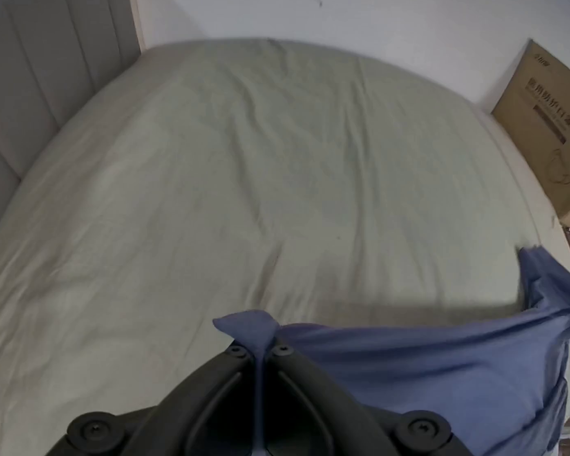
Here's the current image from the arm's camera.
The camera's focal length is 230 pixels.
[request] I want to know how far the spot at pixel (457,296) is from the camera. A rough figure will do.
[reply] 22cm or so.
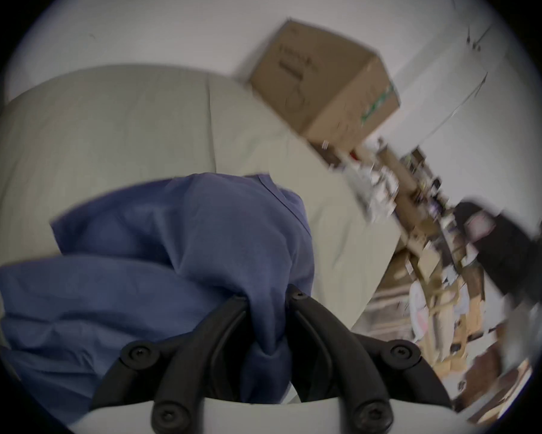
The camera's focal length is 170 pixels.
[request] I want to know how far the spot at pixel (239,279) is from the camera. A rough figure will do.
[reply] 9cm or so.
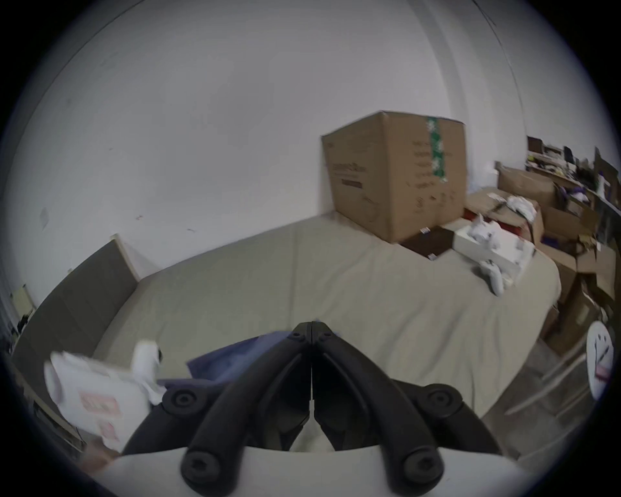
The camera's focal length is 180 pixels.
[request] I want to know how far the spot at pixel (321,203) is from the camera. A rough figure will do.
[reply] 116cm or so.
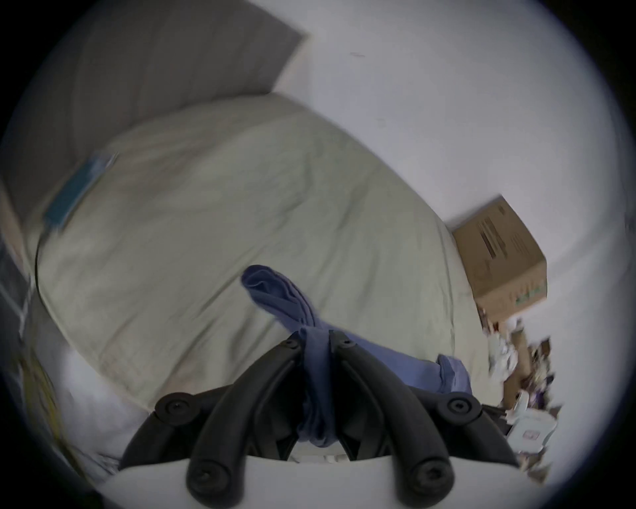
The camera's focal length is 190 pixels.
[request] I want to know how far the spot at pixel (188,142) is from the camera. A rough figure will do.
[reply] 27cm or so.
